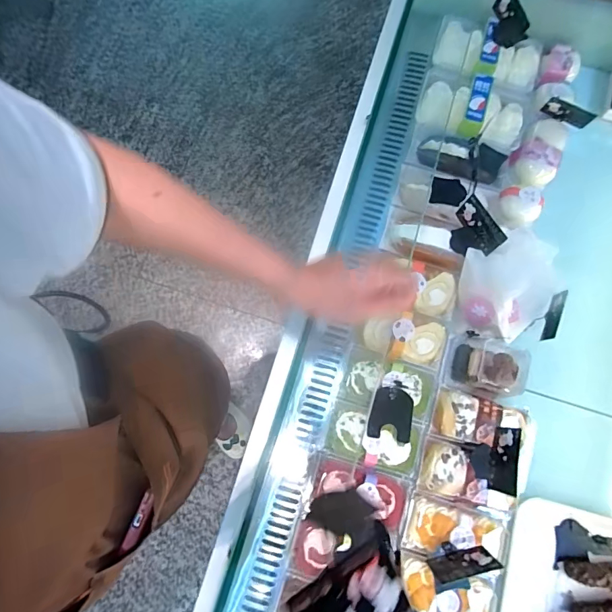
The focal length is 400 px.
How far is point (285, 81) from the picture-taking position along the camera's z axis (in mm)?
1579

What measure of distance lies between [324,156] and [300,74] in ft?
1.23

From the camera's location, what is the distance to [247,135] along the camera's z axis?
152.7 cm

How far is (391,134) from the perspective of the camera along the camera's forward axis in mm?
830

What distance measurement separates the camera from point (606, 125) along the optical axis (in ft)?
2.73

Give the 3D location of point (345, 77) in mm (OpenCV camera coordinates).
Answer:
(156, -906, 1593)

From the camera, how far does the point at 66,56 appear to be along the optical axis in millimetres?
1605

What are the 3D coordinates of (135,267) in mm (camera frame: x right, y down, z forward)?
(-598, -133, 1408)

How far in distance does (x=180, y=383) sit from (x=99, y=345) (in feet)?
0.34

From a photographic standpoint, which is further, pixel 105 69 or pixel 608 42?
pixel 105 69

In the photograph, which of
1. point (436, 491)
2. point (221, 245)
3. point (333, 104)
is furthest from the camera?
point (333, 104)

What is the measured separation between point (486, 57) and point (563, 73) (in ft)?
0.55

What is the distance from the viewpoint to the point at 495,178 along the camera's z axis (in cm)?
75.9

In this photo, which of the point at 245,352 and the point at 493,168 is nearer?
the point at 493,168

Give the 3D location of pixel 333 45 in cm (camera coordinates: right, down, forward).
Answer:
(11.3, -105.1, 162.2)

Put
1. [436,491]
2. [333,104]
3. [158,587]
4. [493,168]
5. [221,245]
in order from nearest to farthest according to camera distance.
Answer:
[221,245], [436,491], [493,168], [158,587], [333,104]

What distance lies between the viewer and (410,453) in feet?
2.17

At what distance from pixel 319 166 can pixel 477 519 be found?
1.22 meters

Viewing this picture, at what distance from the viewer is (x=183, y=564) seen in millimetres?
1219

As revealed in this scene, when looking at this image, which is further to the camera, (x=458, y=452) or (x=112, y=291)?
(x=112, y=291)

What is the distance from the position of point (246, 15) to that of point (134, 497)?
6.091ft

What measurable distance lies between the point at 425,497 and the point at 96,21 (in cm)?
203.5

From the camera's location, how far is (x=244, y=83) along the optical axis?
1.58 metres
